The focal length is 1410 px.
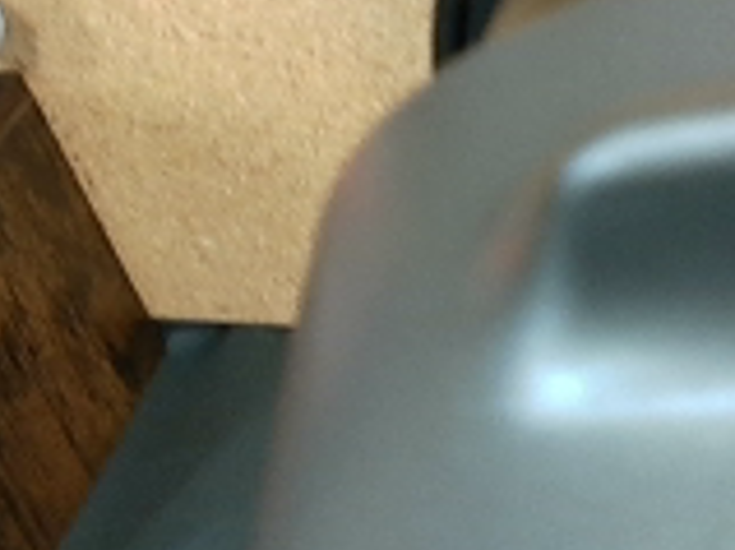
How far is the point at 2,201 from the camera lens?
557mm

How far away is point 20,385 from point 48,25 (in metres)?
0.144

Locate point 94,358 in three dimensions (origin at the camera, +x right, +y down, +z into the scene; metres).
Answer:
(-0.117, 0.035, 0.614)

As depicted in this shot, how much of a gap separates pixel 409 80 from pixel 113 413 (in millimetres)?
219

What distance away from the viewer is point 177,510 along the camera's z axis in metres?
0.576

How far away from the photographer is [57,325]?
590mm

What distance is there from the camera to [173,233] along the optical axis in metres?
0.606

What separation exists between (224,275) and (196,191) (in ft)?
0.159

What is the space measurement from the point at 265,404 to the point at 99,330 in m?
0.080

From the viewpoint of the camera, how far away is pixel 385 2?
0.482 meters

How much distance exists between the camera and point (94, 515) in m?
0.597

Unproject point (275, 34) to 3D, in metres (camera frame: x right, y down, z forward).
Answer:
(-0.034, -0.087, 0.508)

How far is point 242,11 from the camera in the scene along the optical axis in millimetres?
504

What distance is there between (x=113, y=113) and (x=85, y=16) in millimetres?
47

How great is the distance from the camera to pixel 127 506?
59.3cm

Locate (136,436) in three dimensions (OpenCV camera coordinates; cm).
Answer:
(-10.0, 7.0, 62.4)

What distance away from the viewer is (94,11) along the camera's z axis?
0.527 meters

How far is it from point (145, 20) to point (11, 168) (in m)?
0.087
